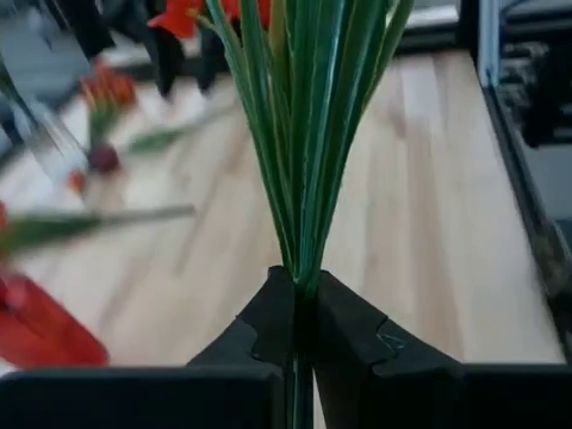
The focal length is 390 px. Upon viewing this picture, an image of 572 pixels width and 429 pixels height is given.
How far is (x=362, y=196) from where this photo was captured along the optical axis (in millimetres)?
421

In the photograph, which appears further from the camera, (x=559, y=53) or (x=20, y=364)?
(x=559, y=53)

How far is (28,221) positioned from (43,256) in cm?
7.0

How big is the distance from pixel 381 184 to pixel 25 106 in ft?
1.541

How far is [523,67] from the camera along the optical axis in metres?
0.603

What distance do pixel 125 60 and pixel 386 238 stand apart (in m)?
0.714

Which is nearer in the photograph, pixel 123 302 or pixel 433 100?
pixel 123 302

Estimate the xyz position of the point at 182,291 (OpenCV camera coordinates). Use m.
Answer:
(-0.101, 0.075, 0.372)

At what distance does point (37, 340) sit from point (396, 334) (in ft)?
0.951

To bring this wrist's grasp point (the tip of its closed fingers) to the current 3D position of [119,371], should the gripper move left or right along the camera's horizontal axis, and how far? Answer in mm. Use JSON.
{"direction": "left", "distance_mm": 20}

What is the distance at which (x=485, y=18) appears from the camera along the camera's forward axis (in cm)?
52.5

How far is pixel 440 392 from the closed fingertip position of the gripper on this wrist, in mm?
72

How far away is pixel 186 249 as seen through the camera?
1.346 feet

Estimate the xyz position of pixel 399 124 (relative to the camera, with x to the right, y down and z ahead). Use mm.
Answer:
(144, -114, 499)

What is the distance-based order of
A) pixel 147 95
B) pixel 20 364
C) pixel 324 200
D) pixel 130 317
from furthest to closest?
pixel 147 95 → pixel 130 317 → pixel 20 364 → pixel 324 200

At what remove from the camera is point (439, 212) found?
387 millimetres

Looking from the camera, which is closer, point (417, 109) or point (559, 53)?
point (417, 109)

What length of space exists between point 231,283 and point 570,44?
1.904 ft

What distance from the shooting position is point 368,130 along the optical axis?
1.650 ft

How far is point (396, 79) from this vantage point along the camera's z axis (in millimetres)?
579

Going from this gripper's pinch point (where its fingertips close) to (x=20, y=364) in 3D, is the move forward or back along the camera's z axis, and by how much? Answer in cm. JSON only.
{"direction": "forward", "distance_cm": 16.2}

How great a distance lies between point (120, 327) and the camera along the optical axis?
1.160 feet

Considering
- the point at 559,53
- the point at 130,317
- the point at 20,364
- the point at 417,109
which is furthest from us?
the point at 559,53

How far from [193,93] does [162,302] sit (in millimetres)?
425

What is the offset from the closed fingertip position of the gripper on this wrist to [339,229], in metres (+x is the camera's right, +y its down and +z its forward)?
(0.049, -0.005, 0.284)

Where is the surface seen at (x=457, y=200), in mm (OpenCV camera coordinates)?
(171, -14, 395)

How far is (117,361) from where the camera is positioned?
1.081 feet
